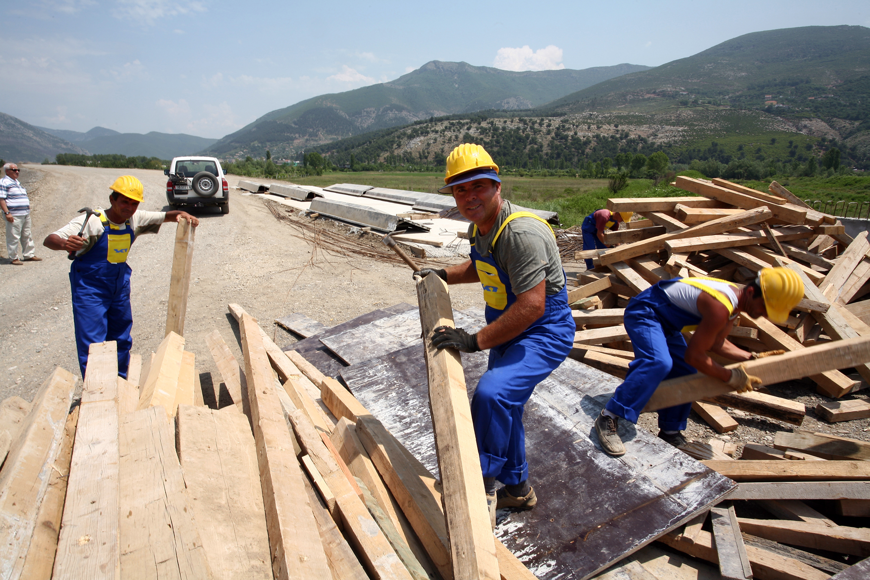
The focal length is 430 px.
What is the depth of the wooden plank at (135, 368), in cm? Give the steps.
Opposite edges: (137, 353), (133, 385)
Physical size ≈ 25.2 cm
Apparent size = √((137 - 133)² + (385 - 353)²) = 32 px
Distance = focal length × physical size / apparent size = 430 × 25.2 / 32 = 338.6 cm
